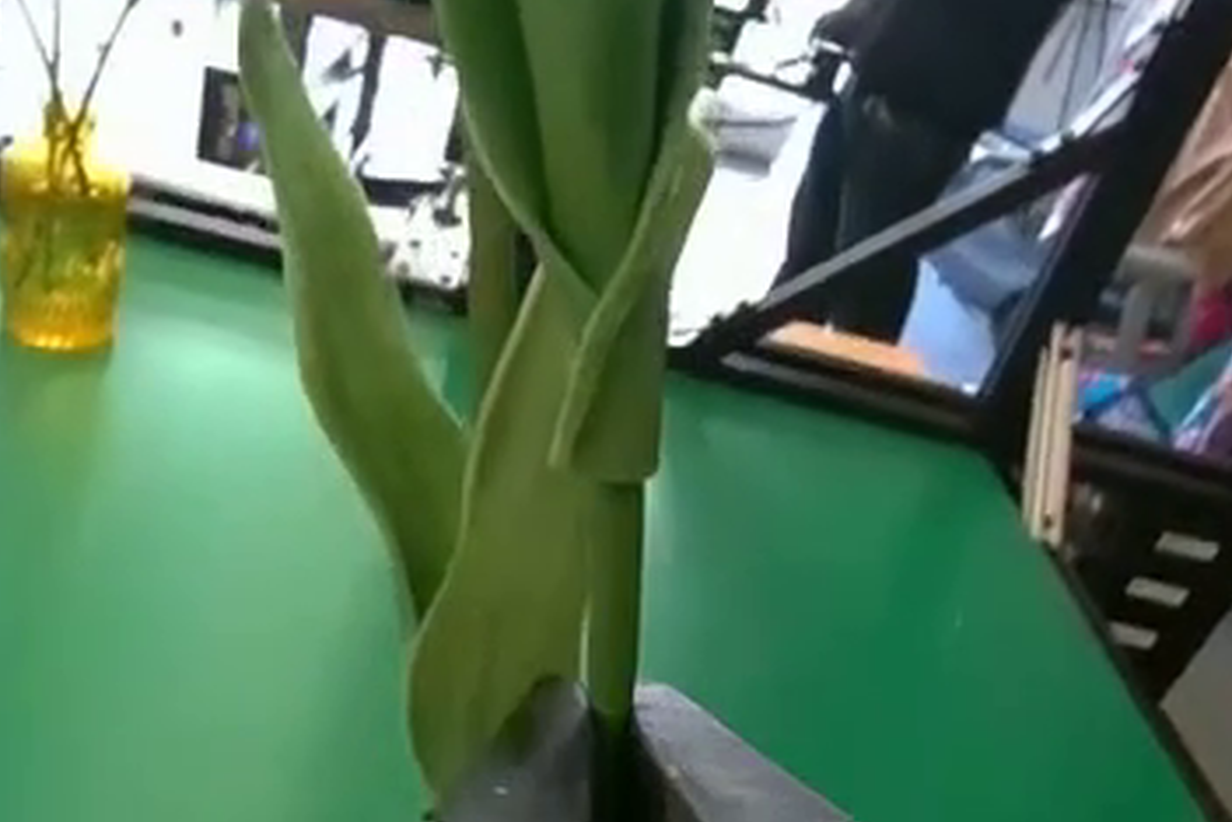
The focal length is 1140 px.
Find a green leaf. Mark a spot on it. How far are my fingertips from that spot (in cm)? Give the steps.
Where the fingertips would meet: pixel (606, 737), depth ≈ 11.0 cm
Green leaf: pixel (386, 421), depth ≈ 12.5 cm
Forward = object depth - fingertip depth = 12.5 - 11.0 = 1.5 cm
Right of the fingertips ≈ -2.3 cm
Down from the fingertips ≈ -3.2 cm
Straight-line distance = √(forward² + right² + down²) = √(1.5² + (-2.3)² + (-3.2)²) = 4.2 cm
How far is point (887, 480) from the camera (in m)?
0.740
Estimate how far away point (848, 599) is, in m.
0.606
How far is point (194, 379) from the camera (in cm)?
62.6
